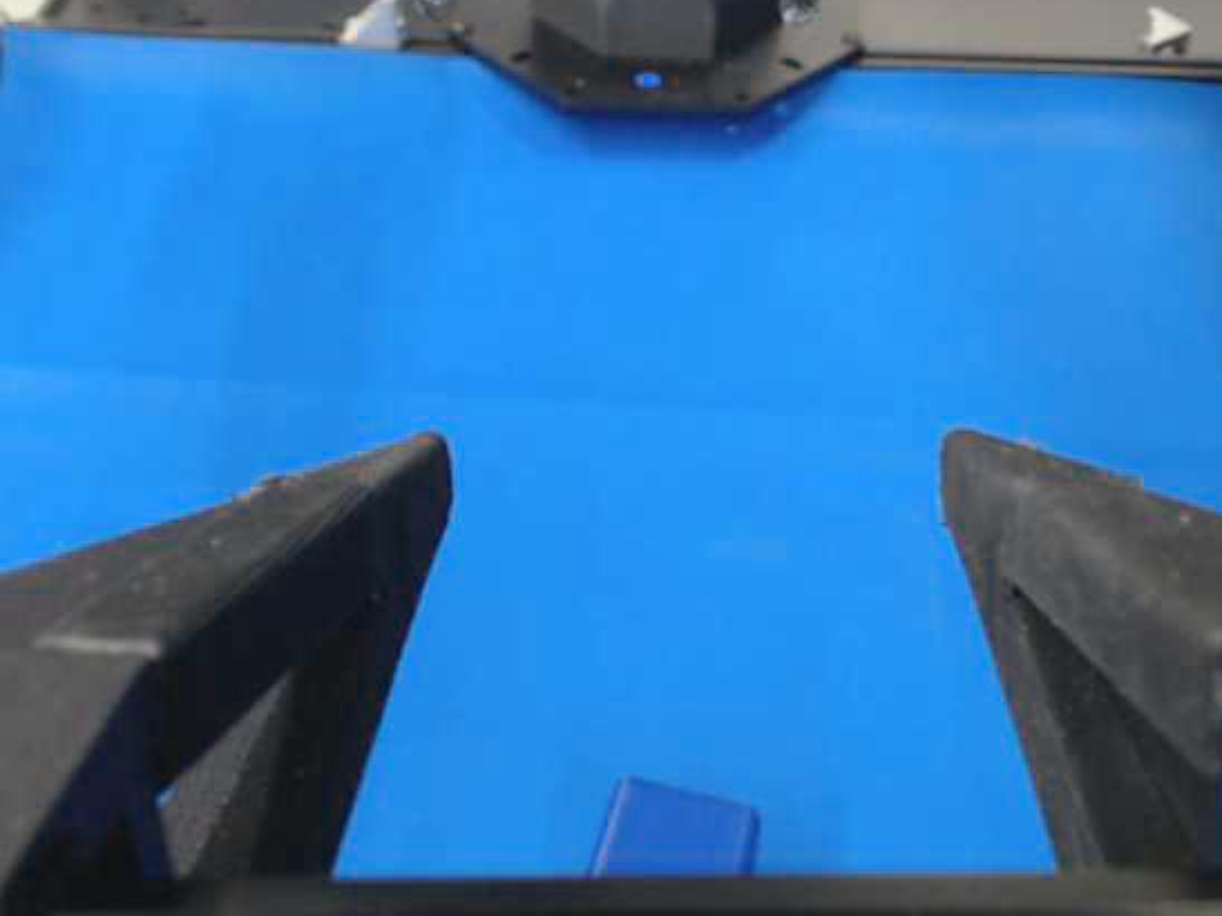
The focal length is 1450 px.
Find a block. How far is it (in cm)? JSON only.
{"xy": [675, 825], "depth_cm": 37.3}
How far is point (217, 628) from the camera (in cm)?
10.2
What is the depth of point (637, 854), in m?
0.37
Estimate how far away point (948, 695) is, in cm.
46.3
